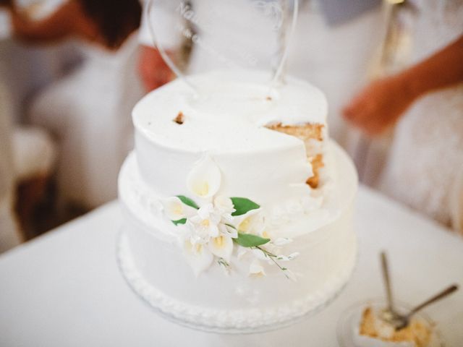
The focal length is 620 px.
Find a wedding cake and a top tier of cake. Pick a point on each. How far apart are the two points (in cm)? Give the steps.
Wedding cake: at (235, 202), depth ≈ 69.5 cm
Top tier of cake: at (233, 135), depth ≈ 71.8 cm
Gap in the image plane ≈ 7.7 cm
Depth gap = 71.8 - 69.5 = 2.3 cm
Straight-line distance = sqrt(gap in the image plane^2 + depth gap^2) = sqrt(7.7^2 + 2.3^2) = 8.0 cm
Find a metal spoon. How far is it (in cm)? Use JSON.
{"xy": [390, 309], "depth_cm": 82.3}
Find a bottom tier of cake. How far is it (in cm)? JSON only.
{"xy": [237, 286], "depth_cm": 74.3}
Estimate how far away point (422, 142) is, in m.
1.11
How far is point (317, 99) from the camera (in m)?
0.79
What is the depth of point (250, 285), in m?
0.74
